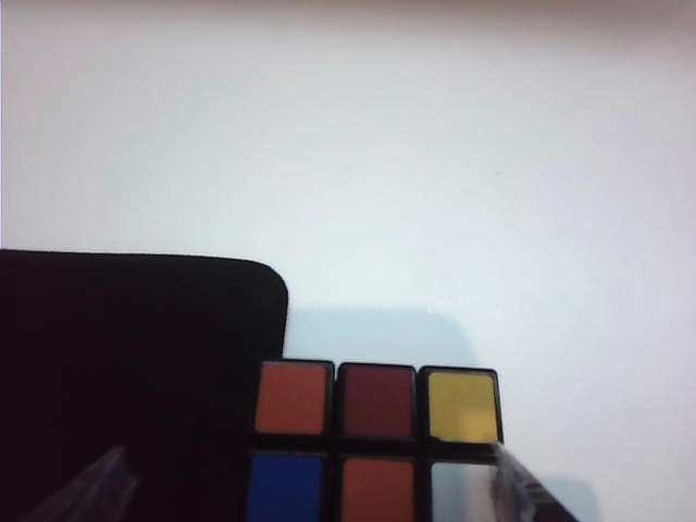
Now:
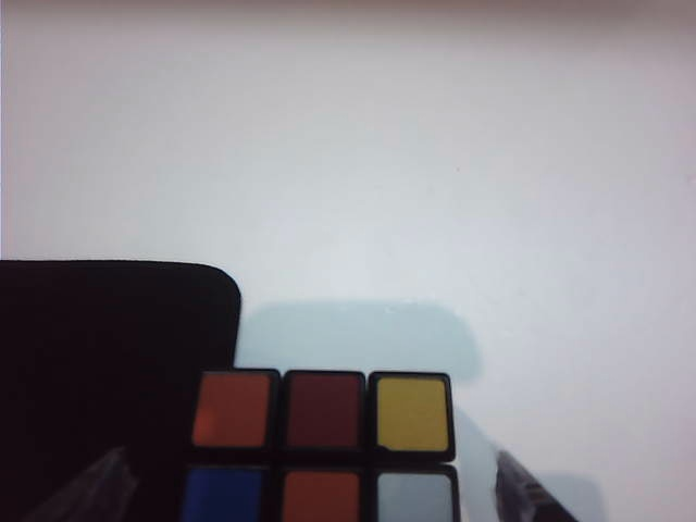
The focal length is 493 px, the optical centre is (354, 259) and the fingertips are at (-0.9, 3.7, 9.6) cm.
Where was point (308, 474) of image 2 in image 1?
[365, 462]
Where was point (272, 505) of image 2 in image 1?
[332, 489]
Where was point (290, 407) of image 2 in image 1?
[346, 397]
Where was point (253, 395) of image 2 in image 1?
[311, 385]
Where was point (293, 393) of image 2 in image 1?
[347, 384]
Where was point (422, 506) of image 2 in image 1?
[473, 495]
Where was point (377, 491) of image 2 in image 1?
[431, 480]
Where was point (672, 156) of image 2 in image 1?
out of view
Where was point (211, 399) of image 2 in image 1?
[272, 388]
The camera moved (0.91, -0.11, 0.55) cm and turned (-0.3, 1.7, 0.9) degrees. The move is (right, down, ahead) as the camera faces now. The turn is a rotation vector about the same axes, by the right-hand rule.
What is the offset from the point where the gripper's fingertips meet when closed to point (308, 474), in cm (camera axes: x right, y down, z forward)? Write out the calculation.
Same point in image 1: (365, 462)
Lens distortion: small
Corrected for the turn = (365, 462) rotated by (0.3, -1.7, -0.9) degrees = (354, 459)
Disparity in x = 354 - 308 = 46 px
Pixels from centre = 354 - 354 = 0 px
Depth = (focal length * move right - pixels from centre * move ahead) / disparity = (493 * 0.91 - 0 * 0.55) / 46 = (448.63 - 0) / 46 = 448.63 / 46 = 9.8 cm
Right of the camera = (x - centre x) * depth / focal length = (308 - 354) * 9.8 / 493 = -0.9 cm
Down from the camera = (y - centre y) * depth / focal length = (474 - 259) * 9.8 / 493 = 4.3 cm
From the fingertips = (right, down, depth) - fingertips = (-0.9, 4.3, 9.8) - (-0.9, 3.7, 9.6) = (0.0, 0.6, 0.2) cm
Between the fingers? yes
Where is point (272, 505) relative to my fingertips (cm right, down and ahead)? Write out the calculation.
Same point in image 1: (332, 489)
Lens distortion: small
Corrected for the turn = (332, 489) rotated by (0.3, -1.7, -0.9) degrees = (321, 487)
Disparity in x = 321 - 272 = 49 px
Pixels from centre = 321 - 354 = -33 px
Depth = (focal length * move right - pixels from centre * move ahead) / disparity = (493 * 0.91 - (-33) * 0.55) / 49 = (448.63 - (-18.15)) / 49 = 466.78 / 49 = 9.5 cm
Right of the camera = (x - centre x) * depth / focal length = (272 - 354) * 9.5 / 493 = -1.6 cm
Down from the camera = (y - centre y) * depth / focal length = (505 - 259) * 9.5 / 493 = 4.7 cm
From the fingertips = (right, down, depth) - fingertips = (-1.6, 4.7, 9.5) - (-0.9, 3.7, 9.6) = (-0.7, 1.0, -0.1) cm
Between the fingers? yes
